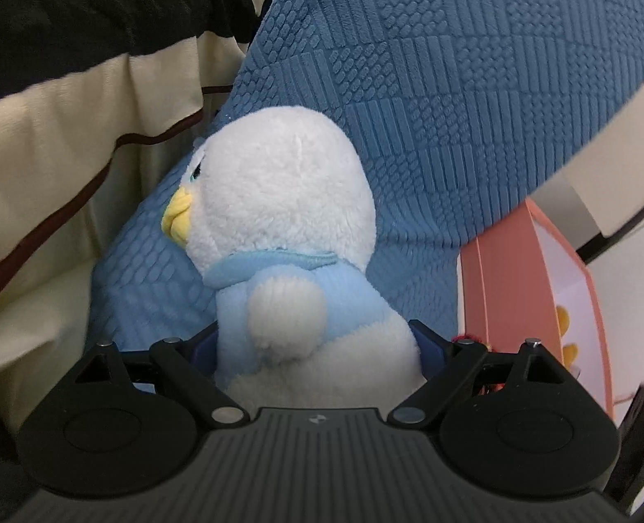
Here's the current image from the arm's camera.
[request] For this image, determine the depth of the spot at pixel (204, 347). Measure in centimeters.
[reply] Somewhere near 10.4 cm.
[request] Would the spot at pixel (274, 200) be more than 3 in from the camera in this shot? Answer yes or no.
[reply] yes
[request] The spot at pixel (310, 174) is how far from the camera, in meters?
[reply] It's 0.116 m away.
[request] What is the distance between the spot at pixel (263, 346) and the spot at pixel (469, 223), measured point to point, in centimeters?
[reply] Around 35.3 cm.
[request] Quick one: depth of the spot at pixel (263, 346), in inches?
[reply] Close to 4.1 in.
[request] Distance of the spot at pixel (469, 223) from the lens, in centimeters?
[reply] It's about 37.2 cm away.
